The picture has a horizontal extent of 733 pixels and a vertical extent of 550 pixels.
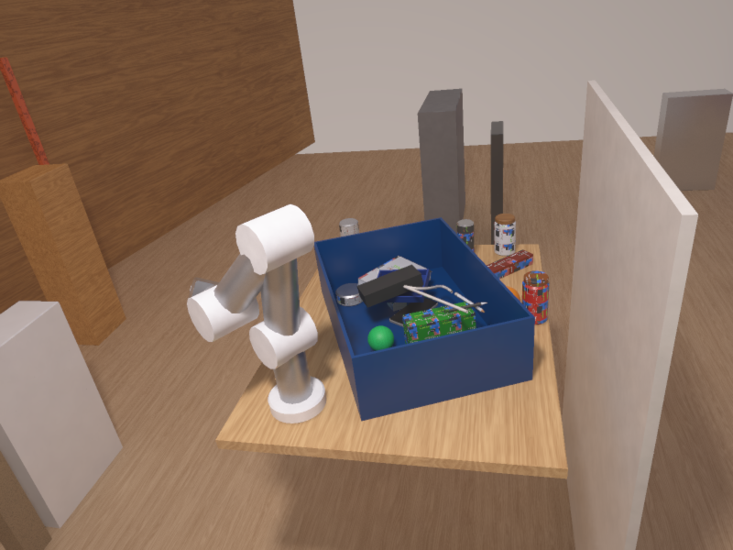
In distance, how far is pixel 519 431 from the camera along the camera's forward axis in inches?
44.11

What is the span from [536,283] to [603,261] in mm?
162

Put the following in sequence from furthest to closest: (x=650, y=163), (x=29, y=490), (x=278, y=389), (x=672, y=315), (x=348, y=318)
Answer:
(x=29, y=490) → (x=348, y=318) → (x=278, y=389) → (x=650, y=163) → (x=672, y=315)

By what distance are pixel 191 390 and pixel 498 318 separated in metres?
1.868

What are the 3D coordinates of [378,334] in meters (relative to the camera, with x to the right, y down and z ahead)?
(0.031, 0.146, 1.366)

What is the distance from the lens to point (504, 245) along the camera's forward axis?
69.33 inches

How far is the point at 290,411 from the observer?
119.8cm

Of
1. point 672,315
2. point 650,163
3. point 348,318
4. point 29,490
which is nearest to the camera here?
point 672,315

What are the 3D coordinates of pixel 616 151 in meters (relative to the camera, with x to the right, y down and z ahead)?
(0.534, -0.263, 1.179)

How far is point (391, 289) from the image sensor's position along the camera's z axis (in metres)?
1.431

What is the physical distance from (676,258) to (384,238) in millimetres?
979

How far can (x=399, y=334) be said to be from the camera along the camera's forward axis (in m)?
1.463

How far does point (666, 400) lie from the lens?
2310 mm

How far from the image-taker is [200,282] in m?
1.233

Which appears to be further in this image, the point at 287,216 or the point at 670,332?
the point at 287,216

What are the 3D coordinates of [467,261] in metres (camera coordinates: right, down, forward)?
(0.277, -0.036, 1.508)

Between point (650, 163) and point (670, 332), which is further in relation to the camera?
point (650, 163)

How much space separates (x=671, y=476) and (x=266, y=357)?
1641 millimetres

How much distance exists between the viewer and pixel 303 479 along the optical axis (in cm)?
215.4

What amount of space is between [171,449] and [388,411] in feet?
5.071

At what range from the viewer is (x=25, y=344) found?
1.919m

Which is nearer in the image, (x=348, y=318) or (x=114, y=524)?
(x=348, y=318)

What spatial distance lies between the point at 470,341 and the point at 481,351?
0.134 feet
